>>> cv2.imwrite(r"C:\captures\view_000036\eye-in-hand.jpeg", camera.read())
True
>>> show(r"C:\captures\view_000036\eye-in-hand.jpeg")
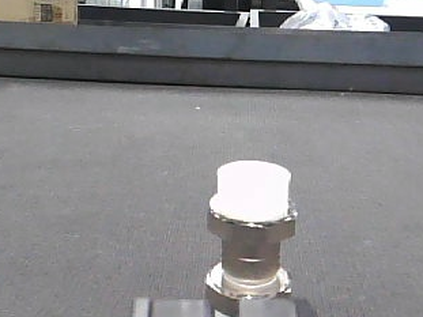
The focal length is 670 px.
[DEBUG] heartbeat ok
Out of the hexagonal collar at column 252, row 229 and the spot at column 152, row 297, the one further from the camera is the spot at column 152, row 297.
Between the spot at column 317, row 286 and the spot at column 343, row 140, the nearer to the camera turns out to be the spot at column 317, row 286.
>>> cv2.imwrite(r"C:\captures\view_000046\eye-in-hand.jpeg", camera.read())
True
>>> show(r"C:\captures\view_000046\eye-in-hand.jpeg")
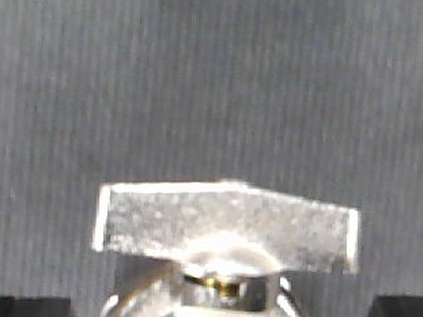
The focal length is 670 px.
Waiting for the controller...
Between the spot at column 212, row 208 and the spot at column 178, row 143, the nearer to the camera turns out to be the spot at column 212, row 208.
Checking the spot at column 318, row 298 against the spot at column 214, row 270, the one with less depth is the spot at column 214, row 270.
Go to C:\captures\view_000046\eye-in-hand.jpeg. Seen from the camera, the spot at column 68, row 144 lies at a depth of 18.7 cm.
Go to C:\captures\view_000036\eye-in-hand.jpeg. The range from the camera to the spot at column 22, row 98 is 83.9 cm.
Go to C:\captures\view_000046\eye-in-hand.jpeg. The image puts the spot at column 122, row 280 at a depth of 17.9 cm.
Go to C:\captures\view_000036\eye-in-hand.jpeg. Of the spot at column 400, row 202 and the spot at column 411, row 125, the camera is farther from the spot at column 411, row 125.
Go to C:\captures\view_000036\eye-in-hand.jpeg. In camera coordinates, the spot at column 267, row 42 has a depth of 89.8 cm.
